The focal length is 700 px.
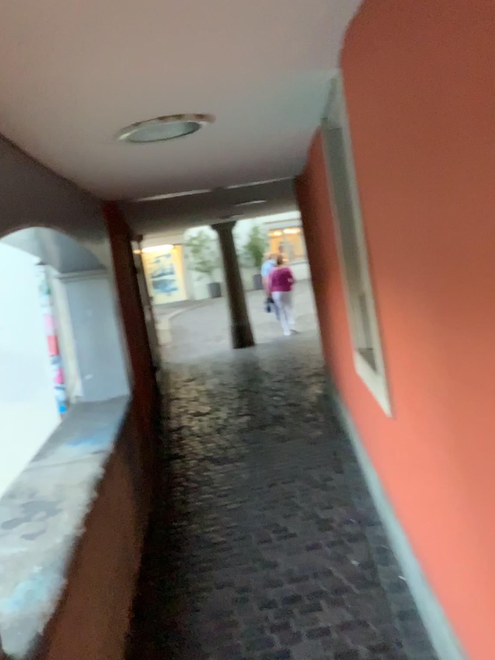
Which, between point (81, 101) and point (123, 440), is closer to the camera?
point (81, 101)

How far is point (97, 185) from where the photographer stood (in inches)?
161

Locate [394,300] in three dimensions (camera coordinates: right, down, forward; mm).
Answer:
(410, -83, 1952)

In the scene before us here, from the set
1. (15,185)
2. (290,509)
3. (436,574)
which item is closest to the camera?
(436,574)

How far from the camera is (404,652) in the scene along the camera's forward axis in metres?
2.33

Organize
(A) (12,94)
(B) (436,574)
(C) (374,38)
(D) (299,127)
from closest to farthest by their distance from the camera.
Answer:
(C) (374,38) < (A) (12,94) < (B) (436,574) < (D) (299,127)

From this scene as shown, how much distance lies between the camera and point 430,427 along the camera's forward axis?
5.86 ft

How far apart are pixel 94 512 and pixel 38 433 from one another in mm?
1075

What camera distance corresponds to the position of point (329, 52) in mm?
2157

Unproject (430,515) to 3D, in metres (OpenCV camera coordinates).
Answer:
(0.51, 0.51, 1.95)

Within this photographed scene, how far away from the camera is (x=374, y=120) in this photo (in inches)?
66.8

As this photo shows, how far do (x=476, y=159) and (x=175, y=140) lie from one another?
212 cm

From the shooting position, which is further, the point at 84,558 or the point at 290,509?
the point at 290,509

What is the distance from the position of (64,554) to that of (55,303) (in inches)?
99.8

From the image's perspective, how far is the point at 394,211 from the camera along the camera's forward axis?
1742 mm

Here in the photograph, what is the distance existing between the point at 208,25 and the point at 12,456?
213cm

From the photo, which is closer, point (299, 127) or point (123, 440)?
point (299, 127)

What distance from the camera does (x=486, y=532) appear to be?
148 cm

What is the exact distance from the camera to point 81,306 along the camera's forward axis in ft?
15.0

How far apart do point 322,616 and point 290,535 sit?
2.70ft

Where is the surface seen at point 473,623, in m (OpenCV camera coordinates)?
(0.53, 0.69, 1.67)

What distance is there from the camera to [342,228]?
9.99 feet

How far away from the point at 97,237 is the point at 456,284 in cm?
333
